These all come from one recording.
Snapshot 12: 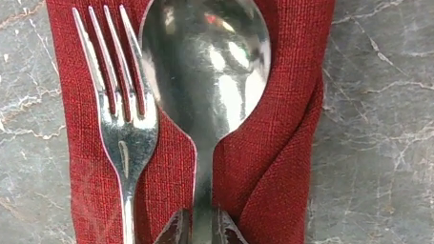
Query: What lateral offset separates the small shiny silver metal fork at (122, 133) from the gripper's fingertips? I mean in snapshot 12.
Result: left 2.9cm
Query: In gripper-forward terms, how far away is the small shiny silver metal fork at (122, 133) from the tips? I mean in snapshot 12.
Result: 2.4cm
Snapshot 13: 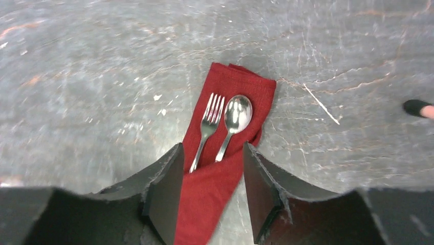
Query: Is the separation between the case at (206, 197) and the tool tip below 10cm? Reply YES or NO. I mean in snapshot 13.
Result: NO
